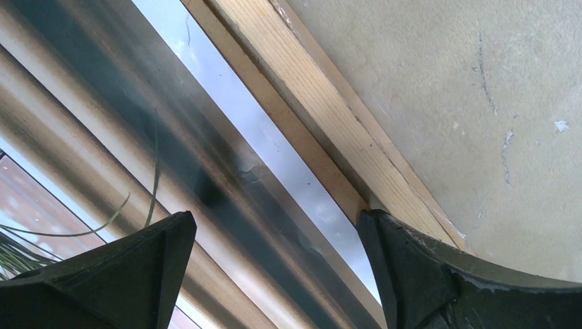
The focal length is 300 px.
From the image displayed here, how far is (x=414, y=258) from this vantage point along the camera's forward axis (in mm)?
96

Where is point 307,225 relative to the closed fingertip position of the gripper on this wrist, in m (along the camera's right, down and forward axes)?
(0.014, 0.006, 0.011)

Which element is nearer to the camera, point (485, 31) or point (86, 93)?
point (485, 31)

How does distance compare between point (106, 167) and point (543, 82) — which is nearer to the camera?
point (543, 82)

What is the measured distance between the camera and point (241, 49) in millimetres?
127

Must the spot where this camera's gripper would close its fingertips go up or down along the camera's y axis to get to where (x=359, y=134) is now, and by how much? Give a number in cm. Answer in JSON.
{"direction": "up", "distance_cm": 4.0}

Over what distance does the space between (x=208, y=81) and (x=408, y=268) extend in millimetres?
112

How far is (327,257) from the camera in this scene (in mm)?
166

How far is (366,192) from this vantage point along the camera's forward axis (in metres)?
0.15

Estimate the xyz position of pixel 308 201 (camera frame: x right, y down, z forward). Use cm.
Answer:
(0.7, 1.8, 15.3)

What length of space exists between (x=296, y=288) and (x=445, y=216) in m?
0.09

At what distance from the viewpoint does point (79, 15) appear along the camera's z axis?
126 millimetres

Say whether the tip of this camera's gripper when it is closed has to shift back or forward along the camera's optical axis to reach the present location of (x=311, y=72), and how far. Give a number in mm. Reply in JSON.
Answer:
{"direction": "back", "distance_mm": 20}

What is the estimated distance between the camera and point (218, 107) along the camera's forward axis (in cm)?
13.7

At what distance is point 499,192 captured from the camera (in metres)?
0.14

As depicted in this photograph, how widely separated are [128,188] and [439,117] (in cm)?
16.3

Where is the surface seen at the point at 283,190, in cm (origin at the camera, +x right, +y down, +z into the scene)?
(-0.6, 1.2, 15.1)

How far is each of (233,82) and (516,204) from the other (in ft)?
0.50

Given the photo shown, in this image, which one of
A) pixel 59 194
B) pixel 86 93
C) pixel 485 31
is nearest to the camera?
pixel 485 31

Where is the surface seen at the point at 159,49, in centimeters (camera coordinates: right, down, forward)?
(-6.0, -5.2, 12.9)

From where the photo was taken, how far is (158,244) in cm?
10.9

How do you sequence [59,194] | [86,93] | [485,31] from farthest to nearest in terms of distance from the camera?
1. [59,194]
2. [86,93]
3. [485,31]

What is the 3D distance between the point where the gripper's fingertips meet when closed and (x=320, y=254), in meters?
0.04

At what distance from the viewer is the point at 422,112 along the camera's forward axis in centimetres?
13.3

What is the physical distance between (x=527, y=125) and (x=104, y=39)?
0.19 m

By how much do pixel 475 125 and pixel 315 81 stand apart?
0.08 m

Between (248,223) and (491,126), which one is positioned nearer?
(491,126)
